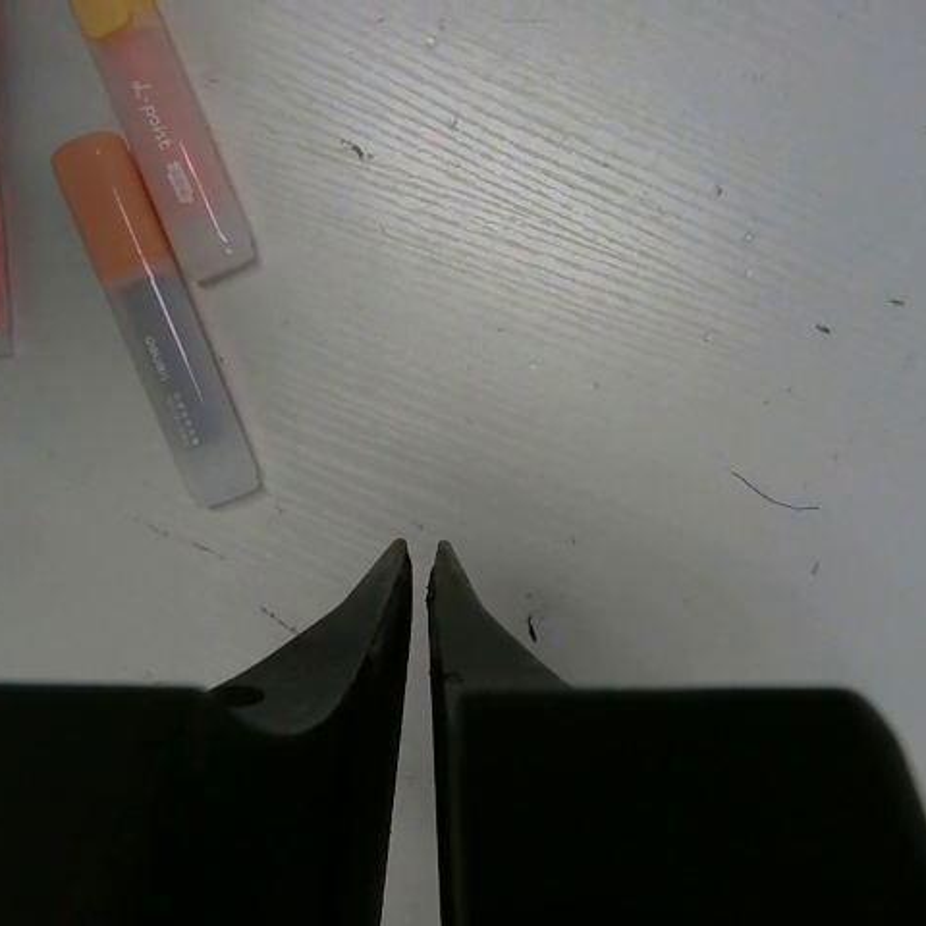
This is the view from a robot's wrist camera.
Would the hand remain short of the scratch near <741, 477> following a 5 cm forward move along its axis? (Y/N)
Y
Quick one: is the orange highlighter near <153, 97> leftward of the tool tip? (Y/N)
Y
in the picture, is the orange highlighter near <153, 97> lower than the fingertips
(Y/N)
N
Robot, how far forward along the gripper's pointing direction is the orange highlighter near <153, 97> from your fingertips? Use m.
0.146
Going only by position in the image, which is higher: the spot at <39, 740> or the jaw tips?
the jaw tips
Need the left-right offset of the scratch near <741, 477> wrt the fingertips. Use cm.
right: 9.6
